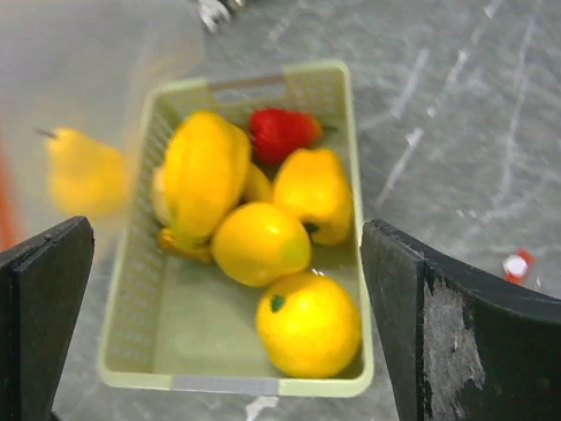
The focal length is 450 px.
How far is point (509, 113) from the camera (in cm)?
45.1
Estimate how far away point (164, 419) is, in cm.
39.7
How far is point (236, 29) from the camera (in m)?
0.614
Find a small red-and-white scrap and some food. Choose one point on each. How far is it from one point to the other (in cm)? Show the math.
Small red-and-white scrap: at (517, 264), depth: about 37.8 cm
Food: at (206, 171), depth: about 38.1 cm
Gap in the image plane: about 27.3 cm
Depth gap = 38.1 - 37.8 = 0.3 cm
Distance = sqrt(gap in the image plane^2 + depth gap^2) = sqrt(27.3^2 + 0.3^2) = 27.3 cm
